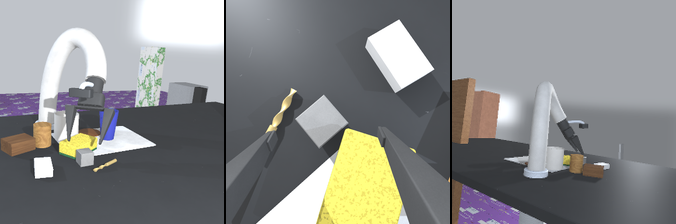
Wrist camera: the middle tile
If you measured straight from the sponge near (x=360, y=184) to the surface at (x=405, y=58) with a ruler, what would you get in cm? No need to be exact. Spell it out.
Fourteen centimetres
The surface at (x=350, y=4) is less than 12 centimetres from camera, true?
No
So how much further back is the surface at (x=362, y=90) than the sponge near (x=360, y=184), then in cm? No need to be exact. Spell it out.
Five centimetres
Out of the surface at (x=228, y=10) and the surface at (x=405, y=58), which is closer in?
The surface at (x=405, y=58)
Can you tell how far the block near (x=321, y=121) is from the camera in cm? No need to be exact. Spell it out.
Fifteen centimetres
